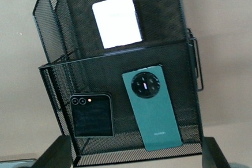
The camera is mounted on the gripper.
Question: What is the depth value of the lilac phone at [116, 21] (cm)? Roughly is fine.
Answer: 41 centimetres

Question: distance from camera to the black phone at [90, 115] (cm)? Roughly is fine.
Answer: 39 centimetres

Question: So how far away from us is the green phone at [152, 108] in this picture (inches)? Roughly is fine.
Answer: 15 inches

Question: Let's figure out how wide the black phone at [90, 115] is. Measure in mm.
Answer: 70 millimetres

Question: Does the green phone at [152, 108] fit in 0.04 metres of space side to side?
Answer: no

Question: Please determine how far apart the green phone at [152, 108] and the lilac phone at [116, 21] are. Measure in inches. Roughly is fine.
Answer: 7 inches

